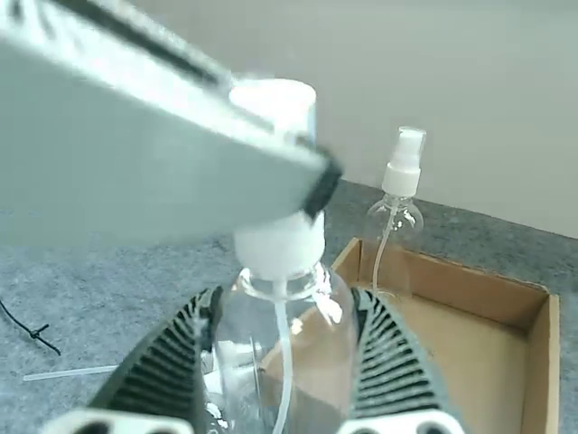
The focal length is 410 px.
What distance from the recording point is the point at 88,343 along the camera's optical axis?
11.98 inches

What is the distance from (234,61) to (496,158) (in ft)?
1.117

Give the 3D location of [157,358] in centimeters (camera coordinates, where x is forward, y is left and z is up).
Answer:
(8.8, 3.1, -3.0)

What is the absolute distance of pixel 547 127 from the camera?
1.269 ft

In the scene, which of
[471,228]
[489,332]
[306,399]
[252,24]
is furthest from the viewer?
[252,24]

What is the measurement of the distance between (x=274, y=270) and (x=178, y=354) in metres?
0.028

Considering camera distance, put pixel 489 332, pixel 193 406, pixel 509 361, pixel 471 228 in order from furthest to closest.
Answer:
pixel 471 228 → pixel 489 332 → pixel 509 361 → pixel 193 406

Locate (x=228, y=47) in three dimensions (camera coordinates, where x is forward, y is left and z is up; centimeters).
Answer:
(52.8, 9.2, 22.0)

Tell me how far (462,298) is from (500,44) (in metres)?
0.236

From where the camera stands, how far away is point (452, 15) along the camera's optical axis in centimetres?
38.5

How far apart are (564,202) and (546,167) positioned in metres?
0.040

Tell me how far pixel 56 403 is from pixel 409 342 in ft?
0.867

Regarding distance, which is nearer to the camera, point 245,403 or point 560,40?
point 245,403

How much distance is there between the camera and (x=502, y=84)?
389 mm

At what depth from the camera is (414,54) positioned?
417 millimetres

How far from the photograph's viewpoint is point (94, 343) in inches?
11.98

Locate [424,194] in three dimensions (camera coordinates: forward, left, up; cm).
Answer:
(48.1, -14.7, 2.7)

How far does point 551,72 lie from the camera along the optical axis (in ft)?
1.199

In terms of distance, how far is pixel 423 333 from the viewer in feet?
1.013

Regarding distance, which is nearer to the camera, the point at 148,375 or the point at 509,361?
the point at 148,375

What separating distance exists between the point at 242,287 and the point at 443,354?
0.234 m

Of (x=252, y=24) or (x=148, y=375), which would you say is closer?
(x=148, y=375)

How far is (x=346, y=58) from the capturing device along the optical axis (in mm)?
455
